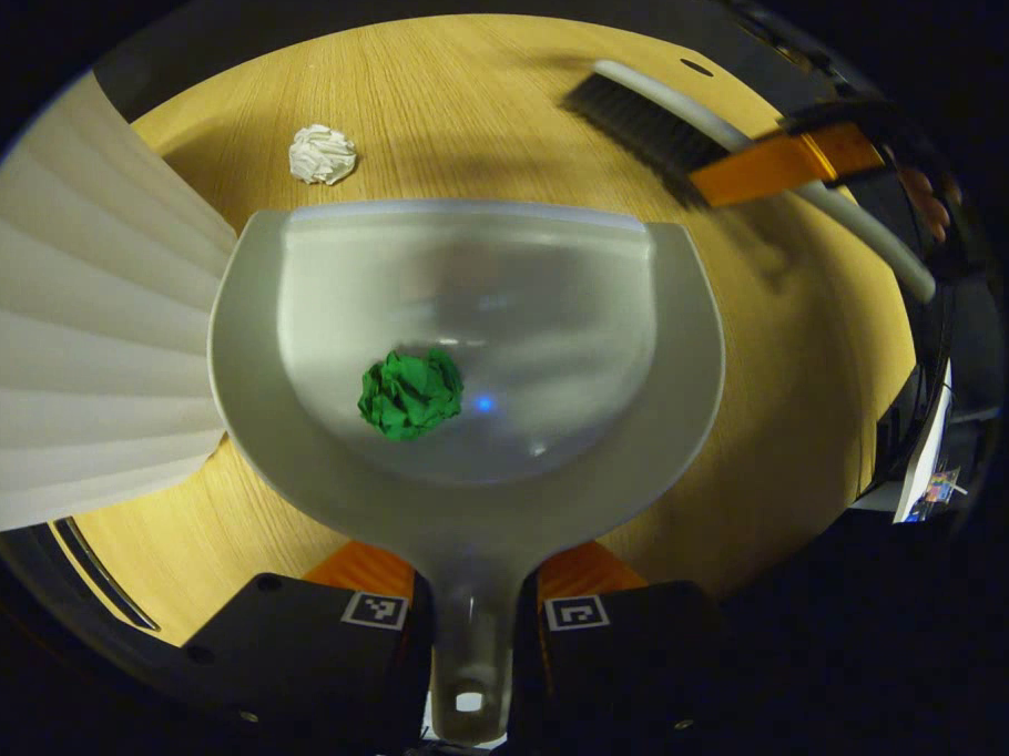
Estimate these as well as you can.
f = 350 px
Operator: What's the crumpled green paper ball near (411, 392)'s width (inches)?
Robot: 1.9
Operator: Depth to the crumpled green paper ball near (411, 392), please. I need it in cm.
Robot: 14.0
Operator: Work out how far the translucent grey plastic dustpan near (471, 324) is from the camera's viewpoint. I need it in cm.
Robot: 15.8
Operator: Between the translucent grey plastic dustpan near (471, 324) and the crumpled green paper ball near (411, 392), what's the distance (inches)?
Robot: 1.8
